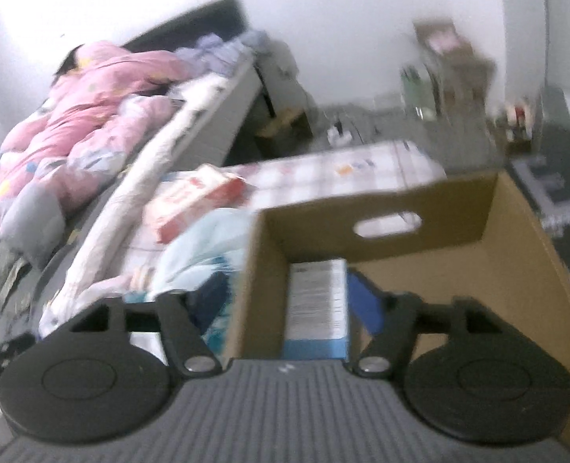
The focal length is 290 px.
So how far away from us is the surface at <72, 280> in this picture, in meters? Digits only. 0.429
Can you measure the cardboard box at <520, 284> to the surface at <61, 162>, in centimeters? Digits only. 124.2
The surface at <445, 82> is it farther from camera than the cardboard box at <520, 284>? yes
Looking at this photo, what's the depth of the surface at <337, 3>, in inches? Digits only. 52.8
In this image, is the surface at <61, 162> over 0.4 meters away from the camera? yes
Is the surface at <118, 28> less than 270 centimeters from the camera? yes
